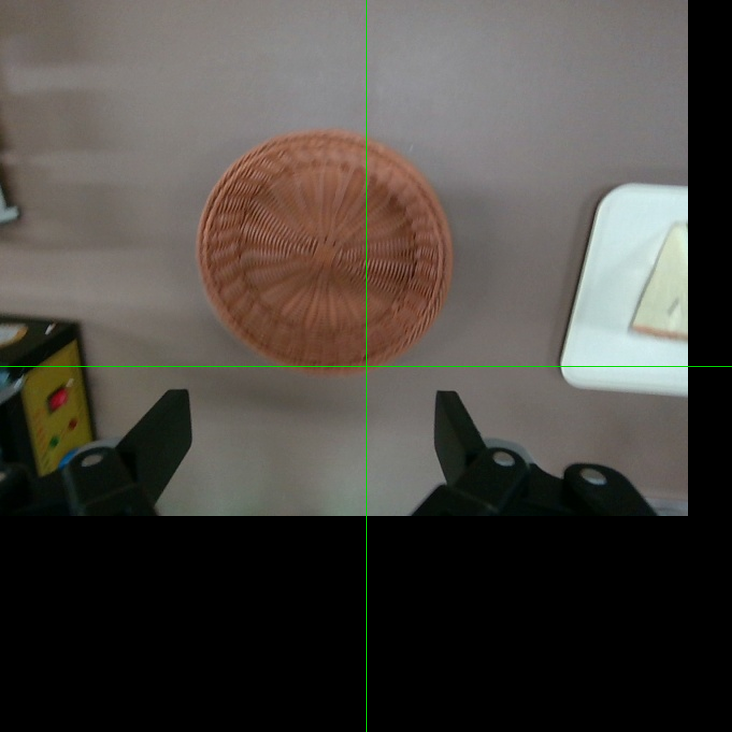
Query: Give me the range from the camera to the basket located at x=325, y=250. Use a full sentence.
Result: The distance from the camera to the basket located at x=325, y=250 is 20.5 in.
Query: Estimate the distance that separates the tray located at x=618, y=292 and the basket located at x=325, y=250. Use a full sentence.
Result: A string stretched from the tray located at x=618, y=292 to the basket located at x=325, y=250 would measure 14.5 in.
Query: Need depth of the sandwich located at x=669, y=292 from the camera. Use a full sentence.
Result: Seen from the camera, the sandwich located at x=669, y=292 lies at a depth of 20.1 in.
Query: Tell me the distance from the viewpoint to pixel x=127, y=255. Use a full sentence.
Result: Relative to the camera, pixel x=127, y=255 sits at a depth of 21.7 in.
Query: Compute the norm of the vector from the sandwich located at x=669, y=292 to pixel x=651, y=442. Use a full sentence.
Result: Between the sandwich located at x=669, y=292 and pixel x=651, y=442, the distance is 9.0 in.
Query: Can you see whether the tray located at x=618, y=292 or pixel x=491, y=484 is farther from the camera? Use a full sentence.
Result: Of the tray located at x=618, y=292 and pixel x=491, y=484, the more distant from the viewpoint is the tray located at x=618, y=292.
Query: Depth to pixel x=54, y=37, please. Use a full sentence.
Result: The estimated depth of pixel x=54, y=37 from the camera is 18.7 in.
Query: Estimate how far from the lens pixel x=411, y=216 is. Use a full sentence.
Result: The distance from the camera to pixel x=411, y=216 comes out to 19.1 in.
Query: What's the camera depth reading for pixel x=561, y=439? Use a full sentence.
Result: From the lens, pixel x=561, y=439 is about 23.3 in away.
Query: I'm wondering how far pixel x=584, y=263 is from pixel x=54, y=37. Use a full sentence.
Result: The vector from pixel x=54, y=37 to pixel x=584, y=263 has a length of 26.7 in.
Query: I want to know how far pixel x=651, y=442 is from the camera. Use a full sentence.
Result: Along the camera's viewing axis, pixel x=651, y=442 is 22.9 in out.
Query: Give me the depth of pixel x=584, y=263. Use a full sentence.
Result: Judging by eye, pixel x=584, y=263 is 20.1 in from the camera.
